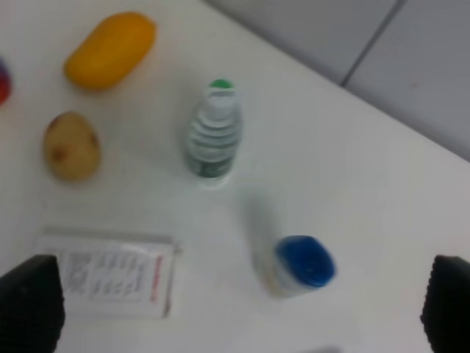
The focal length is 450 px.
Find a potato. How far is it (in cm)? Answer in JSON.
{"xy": [70, 143], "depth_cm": 49.2}
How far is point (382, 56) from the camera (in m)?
0.545
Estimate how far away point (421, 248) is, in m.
0.555
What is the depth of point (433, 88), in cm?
54.2
